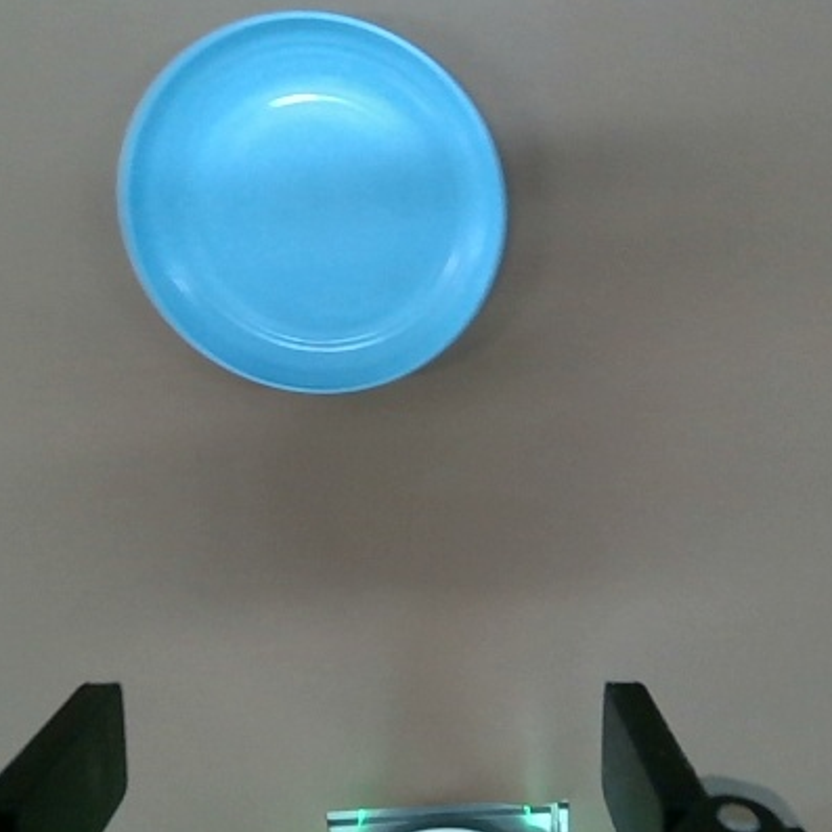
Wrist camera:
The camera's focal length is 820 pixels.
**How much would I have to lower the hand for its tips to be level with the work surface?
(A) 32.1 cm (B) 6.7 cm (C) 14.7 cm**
(A) 32.1 cm

